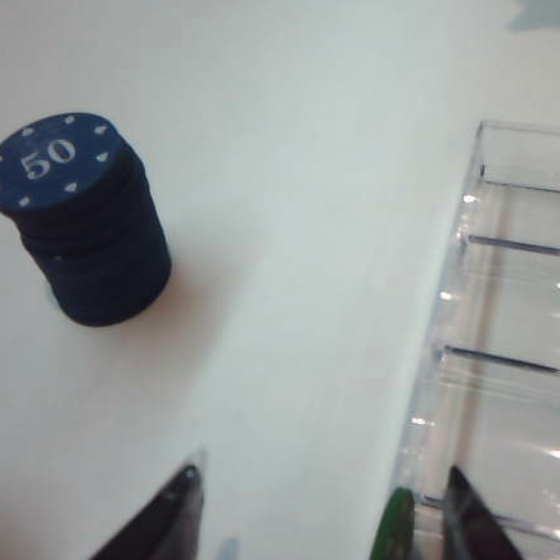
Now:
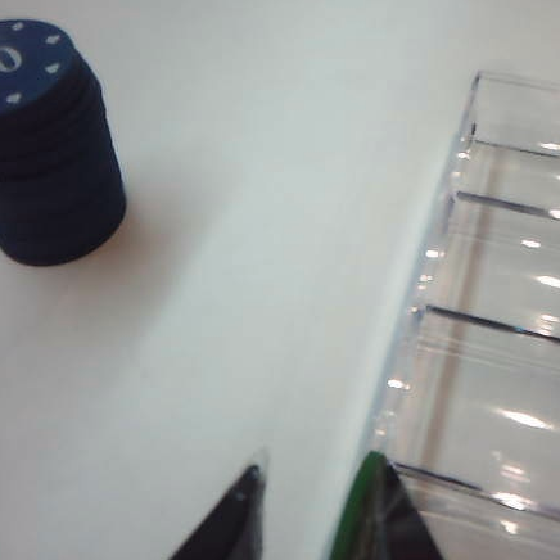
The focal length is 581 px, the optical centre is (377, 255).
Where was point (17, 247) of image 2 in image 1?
[78, 311]
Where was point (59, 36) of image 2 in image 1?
[106, 127]
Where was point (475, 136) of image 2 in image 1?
[485, 177]
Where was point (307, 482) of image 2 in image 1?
[346, 516]
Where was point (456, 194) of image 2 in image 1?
[468, 237]
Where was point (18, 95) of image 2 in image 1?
[74, 184]
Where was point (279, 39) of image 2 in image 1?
[298, 96]
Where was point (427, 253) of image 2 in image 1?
[441, 295]
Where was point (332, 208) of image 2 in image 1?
[355, 256]
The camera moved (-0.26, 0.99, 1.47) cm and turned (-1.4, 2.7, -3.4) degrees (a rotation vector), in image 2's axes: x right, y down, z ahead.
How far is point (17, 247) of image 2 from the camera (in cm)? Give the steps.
Same point in image 1: (78, 311)
Lens distortion: small
Without the rotation = (78, 311) rotated by (1.4, -2.7, 3.4) degrees = (41, 279)
Parallax in y = 279 - 247 = 32 px
Pixels from centre = 279 - 255 = 24 px
Depth = (focal length * move down - pixels from centre * move ahead) / parallax = (581 * 0.99 - 24 * 1.47) / 32 = (575.19 - 35.28) / 32 = 539.91 / 32 = 16.9 cm
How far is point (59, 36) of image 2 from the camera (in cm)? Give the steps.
Same point in image 1: (106, 127)
Lens distortion: small
Without the rotation = (106, 127) rotated by (1.4, -2.7, 3.4) degrees = (79, 92)
Parallax in y = 92 - 36 = 56 px
Pixels from centre = 92 - 255 = -163 px
Depth = (focal length * move down - pixels from centre * move ahead) / parallax = (581 * 0.99 - (-163) * 1.47) / 56 = (575.19 - (-239.61)) / 56 = 814.8 / 56 = 14.5 cm
